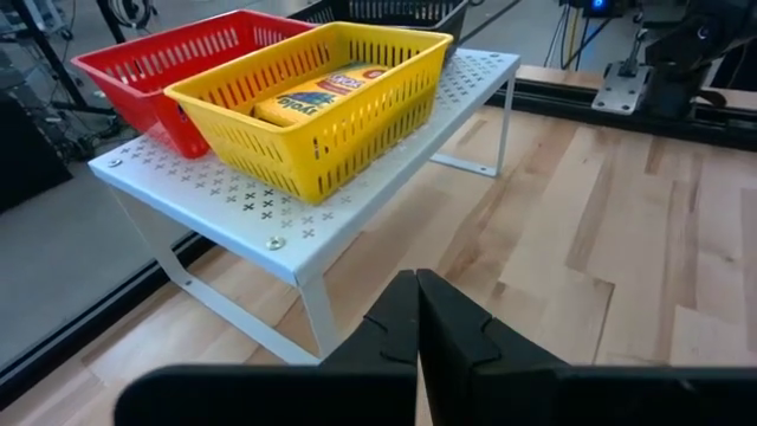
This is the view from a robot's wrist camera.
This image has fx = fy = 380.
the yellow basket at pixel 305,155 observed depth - 7.6 in
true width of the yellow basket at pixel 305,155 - 6.1 in
